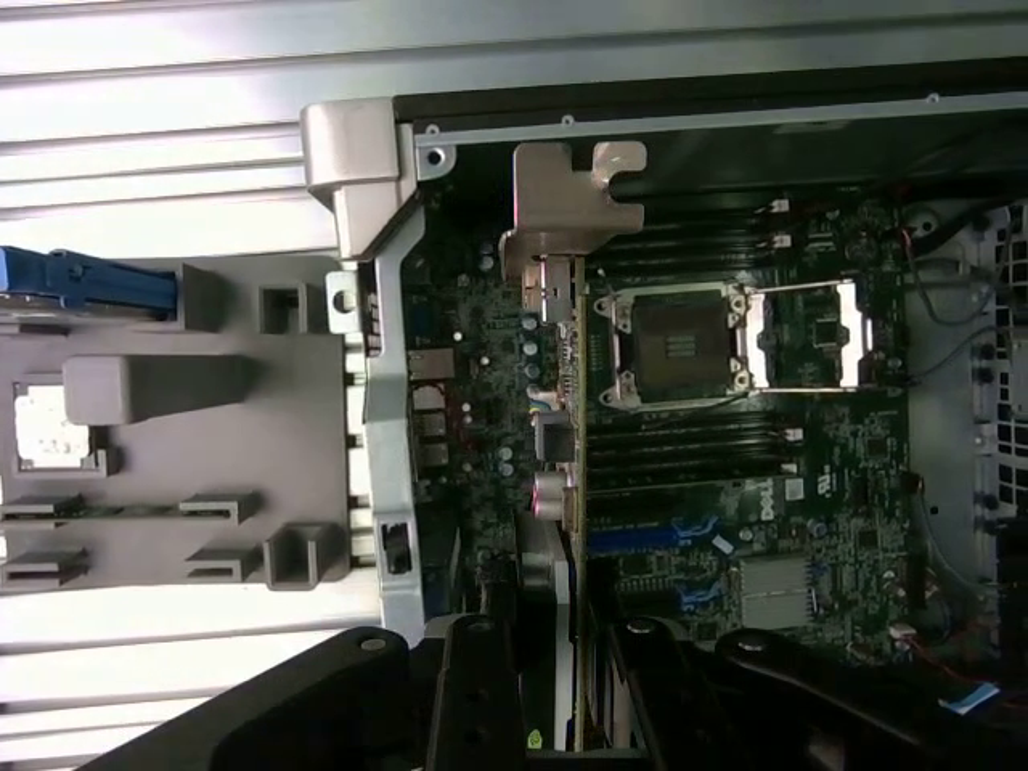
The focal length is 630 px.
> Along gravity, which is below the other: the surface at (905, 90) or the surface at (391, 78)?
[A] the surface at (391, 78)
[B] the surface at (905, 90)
[A] the surface at (391, 78)
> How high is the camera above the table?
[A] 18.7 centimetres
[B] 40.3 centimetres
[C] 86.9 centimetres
[B] 40.3 centimetres
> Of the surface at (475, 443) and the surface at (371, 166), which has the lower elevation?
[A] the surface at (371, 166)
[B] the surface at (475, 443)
[B] the surface at (475, 443)
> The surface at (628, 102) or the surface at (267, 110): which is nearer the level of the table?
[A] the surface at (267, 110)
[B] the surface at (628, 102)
[A] the surface at (267, 110)
